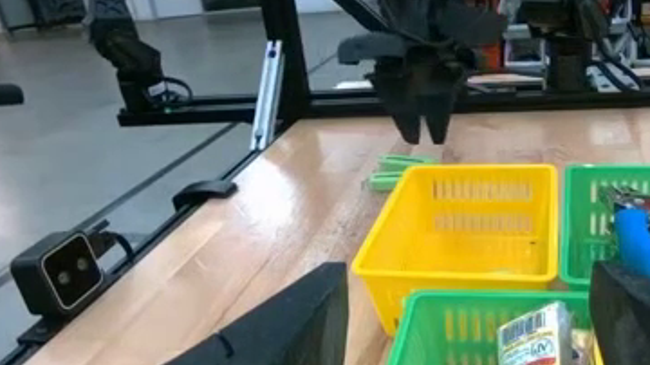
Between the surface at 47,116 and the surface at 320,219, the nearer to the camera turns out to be the surface at 320,219.
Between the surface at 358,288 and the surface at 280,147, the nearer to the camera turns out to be the surface at 358,288.
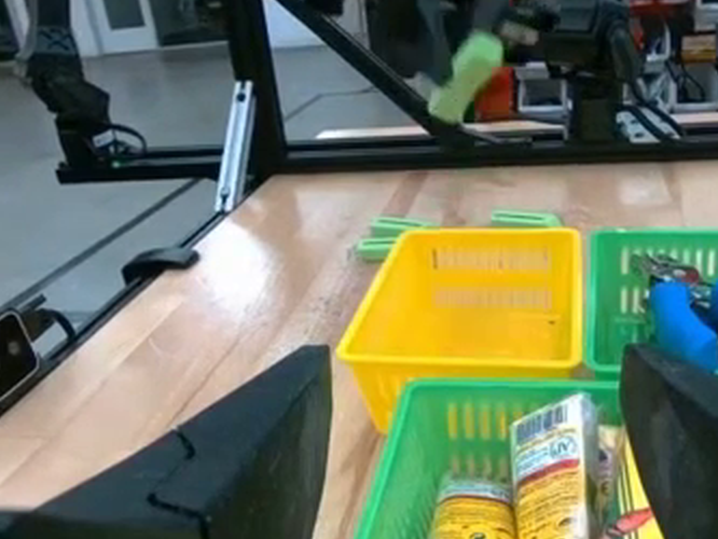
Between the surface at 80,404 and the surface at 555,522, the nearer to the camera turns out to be the surface at 555,522.
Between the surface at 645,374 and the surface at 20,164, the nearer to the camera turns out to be the surface at 645,374.
